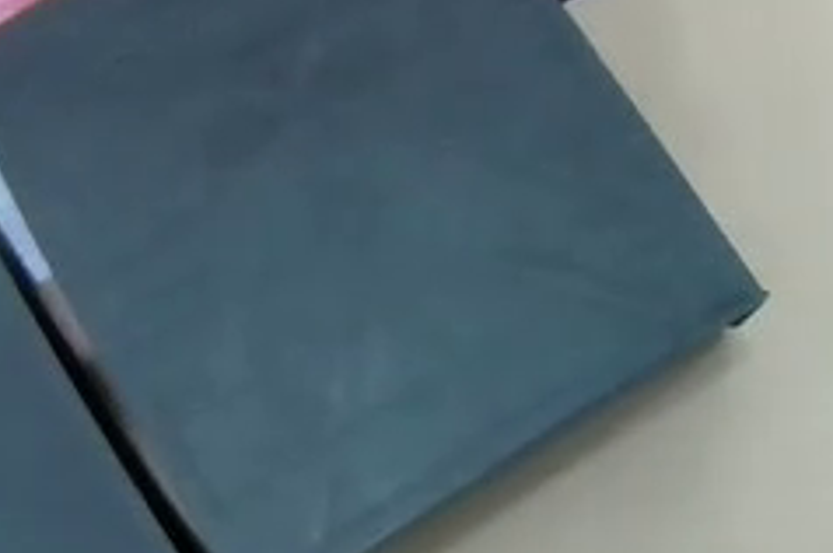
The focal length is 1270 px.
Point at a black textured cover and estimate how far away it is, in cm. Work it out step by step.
Location: (365, 229)
Edges: (94, 347), (583, 39)
Size in pixels = sqrt((583 - 94)^2 + (347 - 39)^2) = 578 px
True size: about 21.3 cm
Distance = focal length * true size / size in pixels = 1270 * 21.3 / 578 = 46.8 cm
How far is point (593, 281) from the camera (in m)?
0.448
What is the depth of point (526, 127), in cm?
45.6
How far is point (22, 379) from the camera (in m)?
0.419
